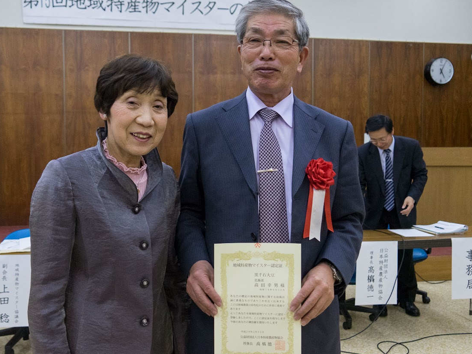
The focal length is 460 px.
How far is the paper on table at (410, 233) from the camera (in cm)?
347.9
